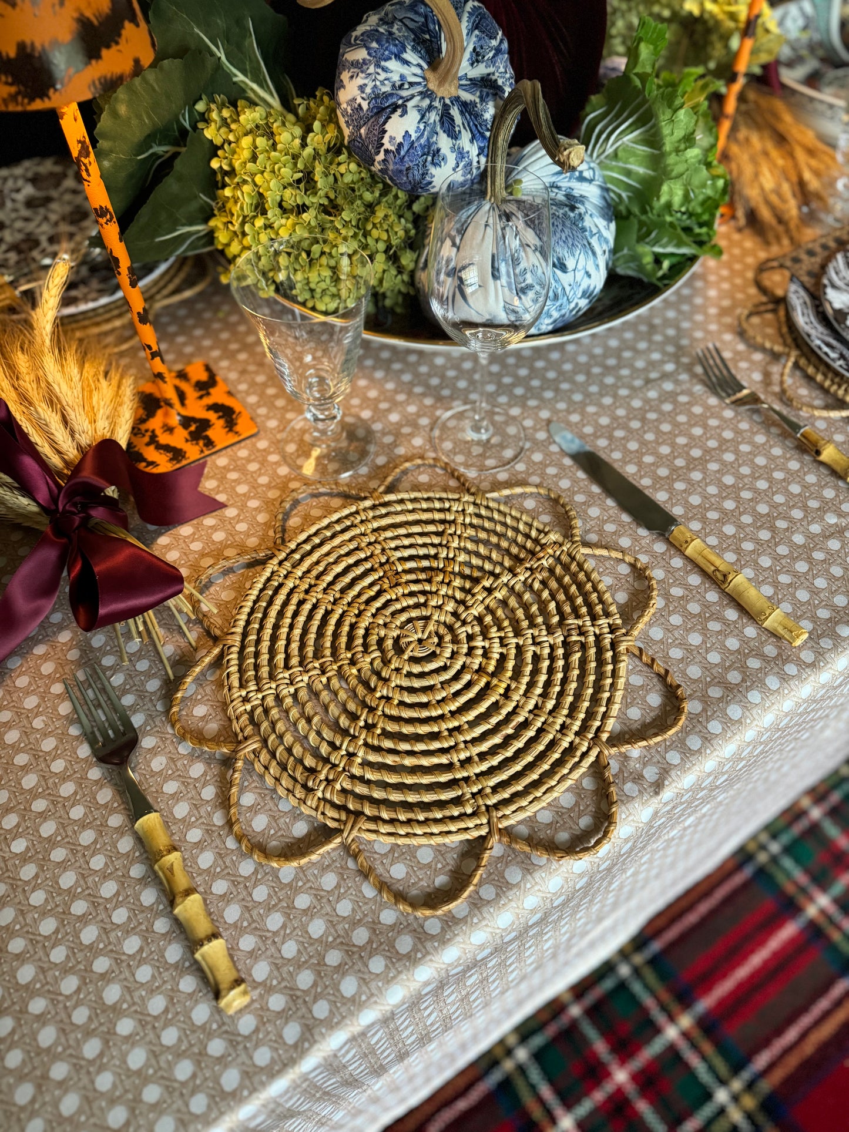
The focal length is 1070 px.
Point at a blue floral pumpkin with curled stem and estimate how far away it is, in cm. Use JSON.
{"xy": [566, 208], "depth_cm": 79.4}
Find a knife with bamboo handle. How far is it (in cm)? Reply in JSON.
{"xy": [677, 537], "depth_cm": 74.3}
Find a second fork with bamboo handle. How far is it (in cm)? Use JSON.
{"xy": [154, 835], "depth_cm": 61.6}
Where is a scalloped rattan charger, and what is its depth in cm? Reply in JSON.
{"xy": [425, 674], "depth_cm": 67.8}
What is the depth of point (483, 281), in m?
0.736
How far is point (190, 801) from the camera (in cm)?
63.7
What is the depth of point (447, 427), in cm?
83.4
